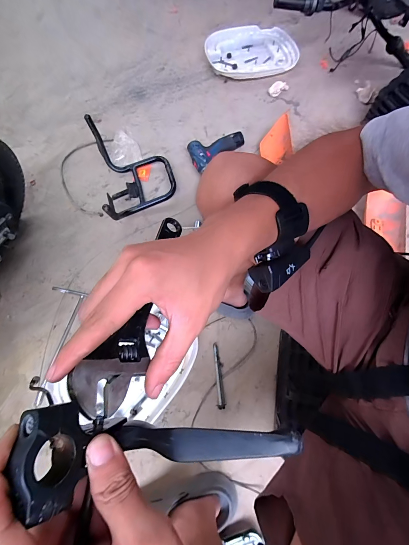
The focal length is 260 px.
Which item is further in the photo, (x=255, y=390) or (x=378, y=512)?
(x=255, y=390)

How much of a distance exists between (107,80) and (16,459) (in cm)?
123.6

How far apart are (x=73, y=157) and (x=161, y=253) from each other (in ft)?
2.89

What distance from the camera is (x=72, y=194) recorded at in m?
0.83

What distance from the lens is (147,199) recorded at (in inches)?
31.96

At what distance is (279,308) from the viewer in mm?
385

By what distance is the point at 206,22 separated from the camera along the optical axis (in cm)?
120.1

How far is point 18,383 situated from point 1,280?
0.28 metres

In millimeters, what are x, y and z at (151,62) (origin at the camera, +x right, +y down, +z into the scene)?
(-205, -821, 1028)

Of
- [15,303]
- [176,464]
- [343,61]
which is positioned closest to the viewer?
[176,464]

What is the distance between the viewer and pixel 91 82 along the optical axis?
39.67 inches

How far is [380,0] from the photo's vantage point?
36.22 inches

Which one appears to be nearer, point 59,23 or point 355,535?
point 355,535

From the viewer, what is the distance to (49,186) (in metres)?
0.84

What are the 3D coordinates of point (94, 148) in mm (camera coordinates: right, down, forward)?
(-366, -412, 875)

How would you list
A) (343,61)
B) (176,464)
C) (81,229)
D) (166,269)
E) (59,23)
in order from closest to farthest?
(166,269)
(176,464)
(81,229)
(343,61)
(59,23)

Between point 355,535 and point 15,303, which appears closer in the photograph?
point 355,535

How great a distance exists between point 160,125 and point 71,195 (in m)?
0.39

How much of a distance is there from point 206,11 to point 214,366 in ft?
4.88

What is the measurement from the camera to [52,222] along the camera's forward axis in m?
0.80

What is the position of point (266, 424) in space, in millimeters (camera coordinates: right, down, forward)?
(147, 362, 630)

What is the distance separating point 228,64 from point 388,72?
0.65m

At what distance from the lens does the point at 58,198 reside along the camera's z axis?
0.83 meters
